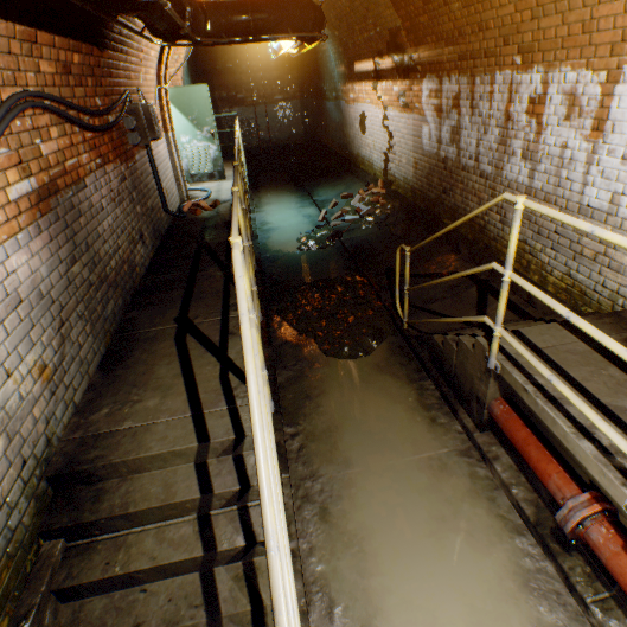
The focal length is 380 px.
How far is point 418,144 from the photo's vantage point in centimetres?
661

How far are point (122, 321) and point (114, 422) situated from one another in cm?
147

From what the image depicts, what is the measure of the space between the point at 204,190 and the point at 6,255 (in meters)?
6.62

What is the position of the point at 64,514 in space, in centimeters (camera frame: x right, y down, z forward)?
(-150, 121, 237)

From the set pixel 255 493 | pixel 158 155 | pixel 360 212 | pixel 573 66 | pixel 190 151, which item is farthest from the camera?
pixel 190 151

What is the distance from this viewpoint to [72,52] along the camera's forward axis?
10.7 ft

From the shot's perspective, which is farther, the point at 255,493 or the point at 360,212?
the point at 360,212

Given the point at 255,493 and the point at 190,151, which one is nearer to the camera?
the point at 255,493

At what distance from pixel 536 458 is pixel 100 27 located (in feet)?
18.2

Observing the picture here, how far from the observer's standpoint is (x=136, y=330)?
376cm

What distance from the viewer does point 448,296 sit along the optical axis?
203 inches

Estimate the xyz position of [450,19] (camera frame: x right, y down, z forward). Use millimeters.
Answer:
(1759, -3758, 4622)

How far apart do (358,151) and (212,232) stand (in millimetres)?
6147

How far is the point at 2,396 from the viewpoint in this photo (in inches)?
84.9

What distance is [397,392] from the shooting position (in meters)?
4.10

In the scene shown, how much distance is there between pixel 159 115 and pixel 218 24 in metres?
2.54

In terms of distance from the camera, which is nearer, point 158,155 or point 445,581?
point 445,581

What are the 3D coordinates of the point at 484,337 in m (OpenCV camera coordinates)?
(1.43, 0.19, 3.17)

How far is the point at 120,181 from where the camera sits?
443cm

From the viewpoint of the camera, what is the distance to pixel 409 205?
7.30 metres

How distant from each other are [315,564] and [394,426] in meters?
1.40

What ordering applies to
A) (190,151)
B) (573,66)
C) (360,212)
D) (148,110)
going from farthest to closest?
1. (190,151)
2. (360,212)
3. (148,110)
4. (573,66)

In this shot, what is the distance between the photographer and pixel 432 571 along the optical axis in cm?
268
